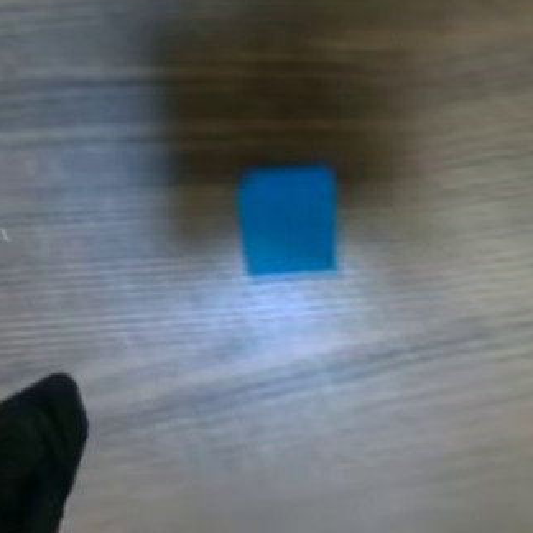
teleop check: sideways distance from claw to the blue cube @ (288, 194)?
Should be 1.3 cm left.
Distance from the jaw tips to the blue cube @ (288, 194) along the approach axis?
About 5.4 cm.
